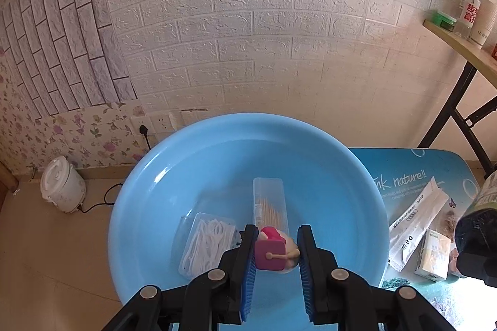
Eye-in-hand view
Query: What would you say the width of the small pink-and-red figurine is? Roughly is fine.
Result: 21mm
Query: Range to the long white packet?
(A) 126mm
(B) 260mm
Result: B
